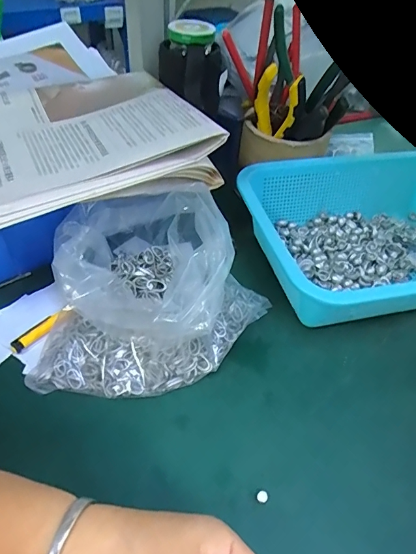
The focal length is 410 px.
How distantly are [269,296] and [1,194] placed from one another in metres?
0.241

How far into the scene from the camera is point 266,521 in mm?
257

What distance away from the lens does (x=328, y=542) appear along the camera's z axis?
0.250 m

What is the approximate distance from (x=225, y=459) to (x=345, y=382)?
119 mm

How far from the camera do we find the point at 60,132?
357 mm

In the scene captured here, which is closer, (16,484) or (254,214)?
(16,484)

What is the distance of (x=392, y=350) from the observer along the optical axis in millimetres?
358

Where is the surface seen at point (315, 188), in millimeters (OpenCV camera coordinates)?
(119, -98, 451)

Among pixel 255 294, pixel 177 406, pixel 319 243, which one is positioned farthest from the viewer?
pixel 319 243

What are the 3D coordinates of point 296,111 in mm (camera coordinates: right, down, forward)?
(85, -159, 392)

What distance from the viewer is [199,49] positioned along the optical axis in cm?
40.4

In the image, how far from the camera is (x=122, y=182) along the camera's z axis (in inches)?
12.49

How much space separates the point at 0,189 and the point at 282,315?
10.04 inches

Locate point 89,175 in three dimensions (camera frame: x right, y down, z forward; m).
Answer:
(-0.091, -0.078, 0.314)

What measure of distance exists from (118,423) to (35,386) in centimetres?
7.0

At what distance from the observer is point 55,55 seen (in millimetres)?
470

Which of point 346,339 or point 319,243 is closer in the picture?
point 346,339

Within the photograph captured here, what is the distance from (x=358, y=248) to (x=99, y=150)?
0.896 ft

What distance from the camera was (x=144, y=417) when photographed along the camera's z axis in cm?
29.8

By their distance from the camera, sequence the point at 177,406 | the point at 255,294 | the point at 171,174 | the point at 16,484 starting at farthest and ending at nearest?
the point at 255,294 > the point at 171,174 > the point at 177,406 > the point at 16,484

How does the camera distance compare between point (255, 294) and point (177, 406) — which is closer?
point (177, 406)

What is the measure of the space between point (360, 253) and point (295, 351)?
13.9 cm

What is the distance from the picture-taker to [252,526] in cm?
25.6
